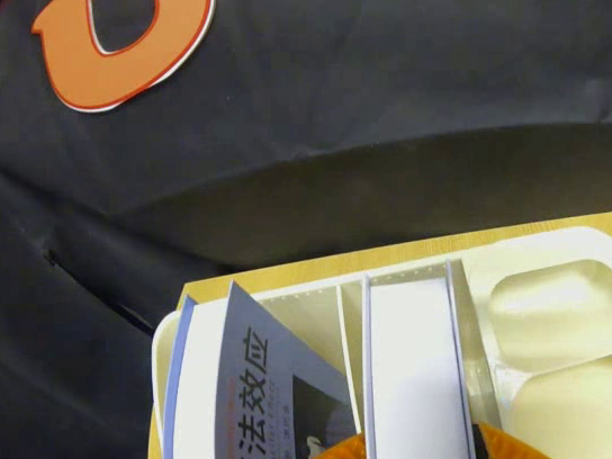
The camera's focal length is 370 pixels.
**Question:** Locate a white book with one point.
**Answer:** (x=419, y=434)

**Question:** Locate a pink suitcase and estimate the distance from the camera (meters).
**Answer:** This photo doesn't show any pink suitcase.

**Question:** Seen from the camera, which is farther off, the surface at (x=537, y=293) or the surface at (x=182, y=370)? Reply in plain English.
**Answer:** Comparing the surface at (x=537, y=293) with the surface at (x=182, y=370), the object at greater depth is the surface at (x=537, y=293).

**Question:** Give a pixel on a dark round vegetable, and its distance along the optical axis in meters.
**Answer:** There isn't a dark round vegetable in this view.

